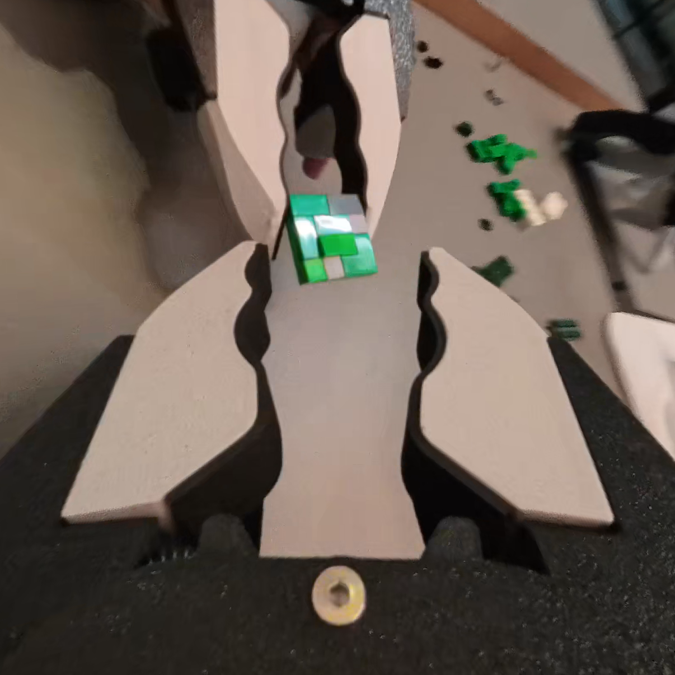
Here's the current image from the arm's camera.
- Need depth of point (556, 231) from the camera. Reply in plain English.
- From the viewpoint of this photo, point (556, 231) is 378 mm away.
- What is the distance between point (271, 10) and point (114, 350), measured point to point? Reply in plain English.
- The 3D distance between point (271, 10) and point (114, 350) comes to 126 mm.
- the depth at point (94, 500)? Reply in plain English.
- Judging by eye, point (94, 500) is 66 mm from the camera.
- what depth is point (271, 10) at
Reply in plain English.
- The camera is separated from point (271, 10) by 140 mm.
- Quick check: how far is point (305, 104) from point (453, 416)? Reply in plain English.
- The distance of point (305, 104) from point (453, 416) is about 166 mm.
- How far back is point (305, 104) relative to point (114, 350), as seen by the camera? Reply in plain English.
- Point (305, 104) sits deeper in the scene than point (114, 350), by 100 mm.
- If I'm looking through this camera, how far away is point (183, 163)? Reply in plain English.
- Point (183, 163) has a depth from the camera of 206 mm.
